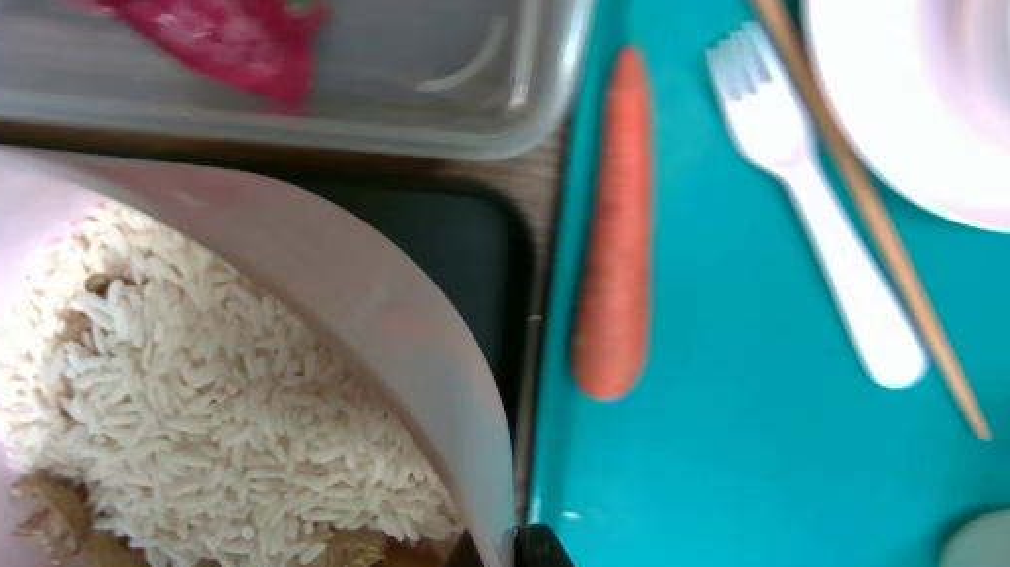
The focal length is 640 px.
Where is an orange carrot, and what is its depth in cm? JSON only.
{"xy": [611, 327], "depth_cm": 23.8}
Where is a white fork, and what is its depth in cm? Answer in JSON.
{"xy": [764, 111], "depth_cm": 23.3}
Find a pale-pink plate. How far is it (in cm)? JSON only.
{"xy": [898, 22], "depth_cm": 22.3}
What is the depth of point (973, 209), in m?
0.232
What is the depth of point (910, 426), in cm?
27.5
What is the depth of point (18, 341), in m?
0.107
